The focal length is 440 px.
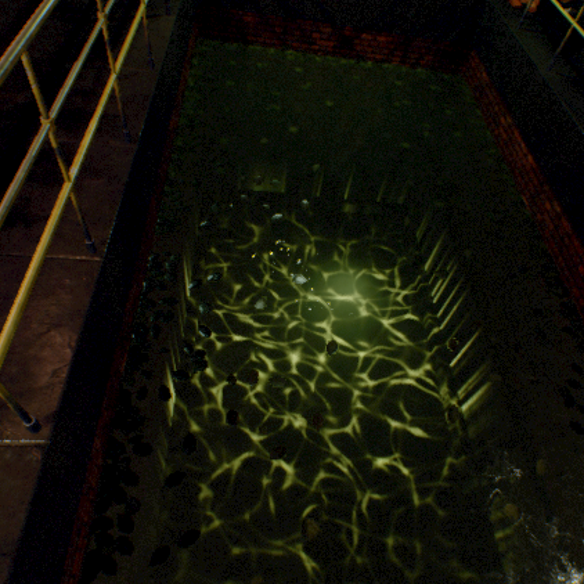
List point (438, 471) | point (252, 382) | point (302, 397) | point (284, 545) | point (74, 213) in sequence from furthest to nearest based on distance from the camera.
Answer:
point (302, 397) → point (438, 471) → point (284, 545) → point (252, 382) → point (74, 213)

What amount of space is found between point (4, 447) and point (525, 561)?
6.12m

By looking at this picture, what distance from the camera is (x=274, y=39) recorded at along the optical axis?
25.7 ft

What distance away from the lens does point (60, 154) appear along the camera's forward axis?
2489 millimetres

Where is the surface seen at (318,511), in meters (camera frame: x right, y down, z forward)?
(0.45, 3.51, 6.86)

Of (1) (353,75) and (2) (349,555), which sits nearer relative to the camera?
(2) (349,555)

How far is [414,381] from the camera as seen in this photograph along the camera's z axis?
26.4 feet

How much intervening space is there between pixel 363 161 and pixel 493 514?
7.15 metres

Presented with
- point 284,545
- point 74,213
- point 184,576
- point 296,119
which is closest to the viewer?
point 74,213

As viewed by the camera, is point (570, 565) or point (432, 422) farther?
point (432, 422)

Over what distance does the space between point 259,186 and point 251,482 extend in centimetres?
631

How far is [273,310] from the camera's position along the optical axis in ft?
30.0

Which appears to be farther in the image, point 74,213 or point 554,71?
point 554,71

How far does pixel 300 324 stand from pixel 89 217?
6172 millimetres

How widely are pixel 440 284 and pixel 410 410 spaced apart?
2.53m

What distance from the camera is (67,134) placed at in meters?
3.82

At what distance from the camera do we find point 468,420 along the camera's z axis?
23.3 feet

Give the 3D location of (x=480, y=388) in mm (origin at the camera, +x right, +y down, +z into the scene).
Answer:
(3007, 1533, 6802)

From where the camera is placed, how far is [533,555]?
527 centimetres

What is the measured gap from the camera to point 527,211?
5974 millimetres

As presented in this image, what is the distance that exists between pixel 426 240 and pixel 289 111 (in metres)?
3.80

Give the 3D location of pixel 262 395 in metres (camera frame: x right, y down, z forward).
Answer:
(-0.51, 1.87, 7.88)

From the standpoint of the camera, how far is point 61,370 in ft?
8.24
